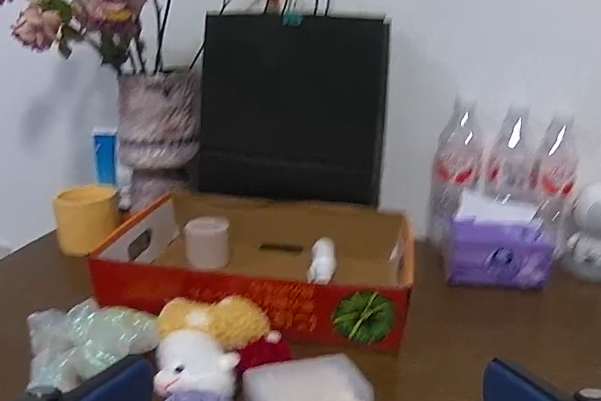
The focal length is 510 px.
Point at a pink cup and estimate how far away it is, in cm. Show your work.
Location: (207, 243)
Edge pixels: (185, 243), (229, 243)
Apparent size = 229 − 185 = 44 px
Physical size ≈ 5.6 cm
Distance = focal length × physical size / apparent size = 510 × 5.6 / 44 = 64.9 cm
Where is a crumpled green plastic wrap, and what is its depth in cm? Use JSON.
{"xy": [94, 335], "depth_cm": 39.4}
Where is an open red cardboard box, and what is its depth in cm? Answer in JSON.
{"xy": [251, 294], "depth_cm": 48.1}
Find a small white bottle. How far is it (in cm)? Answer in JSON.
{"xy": [321, 260], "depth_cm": 62.1}
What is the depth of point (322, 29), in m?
0.620
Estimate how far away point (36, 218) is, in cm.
100.2
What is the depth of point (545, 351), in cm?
49.6
